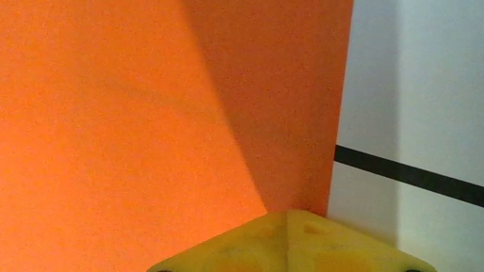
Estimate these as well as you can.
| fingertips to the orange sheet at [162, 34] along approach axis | 4.3 centimetres |
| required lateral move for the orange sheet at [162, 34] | left |
